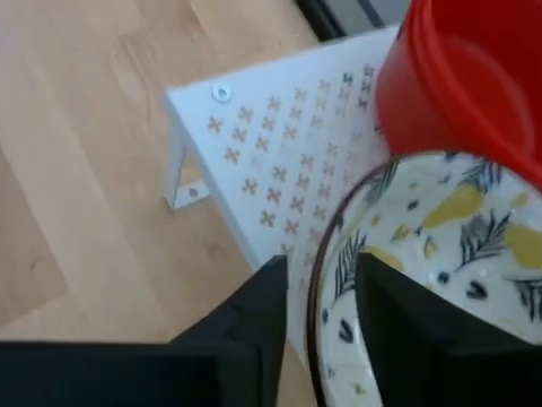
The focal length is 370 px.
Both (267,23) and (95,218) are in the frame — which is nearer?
(95,218)

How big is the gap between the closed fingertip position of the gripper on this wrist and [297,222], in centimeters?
5.1

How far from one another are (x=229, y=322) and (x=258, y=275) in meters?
0.03

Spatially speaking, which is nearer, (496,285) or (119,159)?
(496,285)

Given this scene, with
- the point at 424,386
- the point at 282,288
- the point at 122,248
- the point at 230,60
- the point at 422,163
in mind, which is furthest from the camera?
the point at 230,60

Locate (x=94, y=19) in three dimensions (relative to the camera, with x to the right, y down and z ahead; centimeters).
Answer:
(-15.0, -15.6, 31.2)

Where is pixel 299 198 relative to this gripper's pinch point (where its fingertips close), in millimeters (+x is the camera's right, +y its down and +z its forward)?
(-1, -22, 54)

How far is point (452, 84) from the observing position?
134 millimetres

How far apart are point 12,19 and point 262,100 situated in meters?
0.25

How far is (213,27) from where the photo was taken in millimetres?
347

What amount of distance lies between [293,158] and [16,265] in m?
0.20

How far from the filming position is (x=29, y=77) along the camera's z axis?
0.28m

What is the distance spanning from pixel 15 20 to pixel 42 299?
219 mm

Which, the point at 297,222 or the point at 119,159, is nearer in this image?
the point at 297,222

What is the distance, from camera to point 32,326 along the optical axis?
233mm

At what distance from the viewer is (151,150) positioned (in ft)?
0.96

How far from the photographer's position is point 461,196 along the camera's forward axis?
5.14 inches

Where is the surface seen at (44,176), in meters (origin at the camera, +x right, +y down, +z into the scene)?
(-0.161, -0.019, 0.263)

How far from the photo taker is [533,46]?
18.9 cm

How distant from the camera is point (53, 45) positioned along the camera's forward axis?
29.5 centimetres

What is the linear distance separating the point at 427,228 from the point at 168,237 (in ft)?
0.64

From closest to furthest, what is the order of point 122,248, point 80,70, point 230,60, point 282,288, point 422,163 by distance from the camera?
1. point 282,288
2. point 422,163
3. point 122,248
4. point 80,70
5. point 230,60

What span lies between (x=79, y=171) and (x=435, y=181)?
24.7 cm

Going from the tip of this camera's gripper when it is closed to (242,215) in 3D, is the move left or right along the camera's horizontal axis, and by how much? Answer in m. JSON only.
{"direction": "left", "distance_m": 0.026}

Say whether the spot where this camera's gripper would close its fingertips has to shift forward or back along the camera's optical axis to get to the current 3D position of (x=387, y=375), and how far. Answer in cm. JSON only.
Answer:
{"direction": "back", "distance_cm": 3.0}

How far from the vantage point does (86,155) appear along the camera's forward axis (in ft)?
0.91

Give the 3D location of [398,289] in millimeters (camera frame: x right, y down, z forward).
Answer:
(28, 19, 79)
